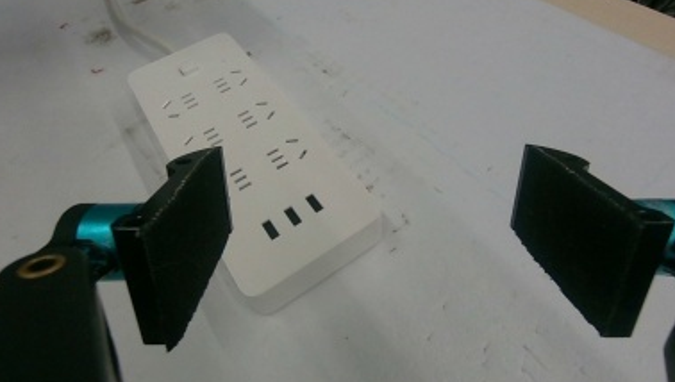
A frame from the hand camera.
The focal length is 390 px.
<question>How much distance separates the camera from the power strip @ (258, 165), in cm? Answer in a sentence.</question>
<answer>Relative to the camera, the power strip @ (258, 165) sits at a depth of 23.5 cm.</answer>
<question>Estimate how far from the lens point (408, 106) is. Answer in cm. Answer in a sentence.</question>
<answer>The z-distance from the camera to point (408, 106) is 29.3 cm.</answer>
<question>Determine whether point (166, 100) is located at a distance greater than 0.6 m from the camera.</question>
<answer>no</answer>
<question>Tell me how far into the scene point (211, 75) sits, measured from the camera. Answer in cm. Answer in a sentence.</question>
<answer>Along the camera's viewing axis, point (211, 75) is 28.5 cm out.</answer>
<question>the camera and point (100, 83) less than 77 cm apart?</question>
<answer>yes</answer>
